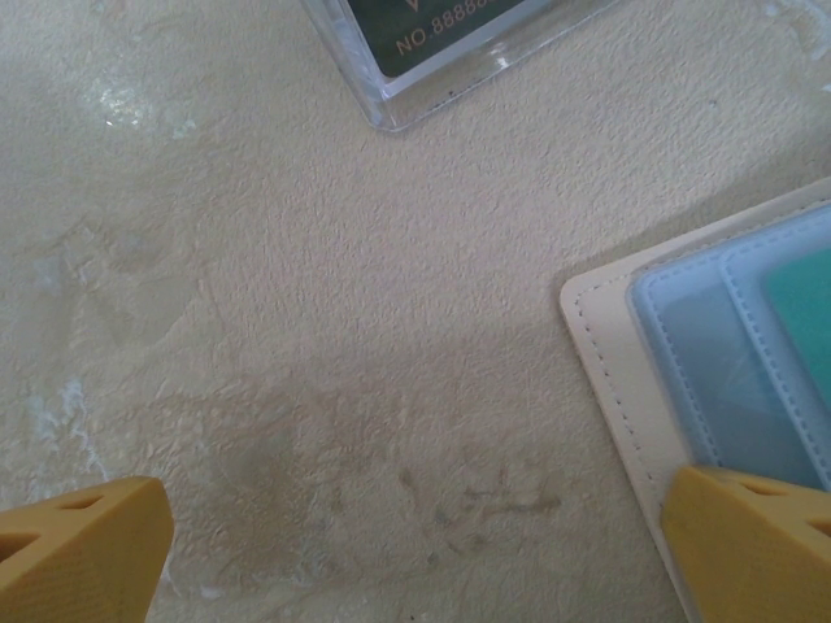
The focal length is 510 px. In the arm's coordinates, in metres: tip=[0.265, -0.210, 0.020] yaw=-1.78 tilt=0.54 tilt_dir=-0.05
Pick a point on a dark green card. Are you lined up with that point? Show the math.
Dark green card: at (429, 31)
Going straight down, the gripper lands at: (417, 483)
Error right in the image ≈ 0.003 m
Error up in the image ≈ 0.083 m
Image right, in the arm's axes = (cos(yaw), sin(yaw)) = (cos(-1.78), sin(-1.78)) = (-0.208, -0.978)
Image up, in the arm's axes = (-sin(yaw), cos(yaw)) = (0.978, -0.208)
Move = error right × image right + error up × image up = 0.003 × (-0.208, -0.978) + 0.083 × (0.978, -0.208) = (0.081, -0.020) m
Goal = tip + move = (0.265, -0.210) + (0.081, -0.020) = (0.346, -0.230) m
Length of the move = √(0.081² + (-0.020)²) = 0.083 m
Lined up (within 0.02 m)? 0.083 ≥ 0.02, so no
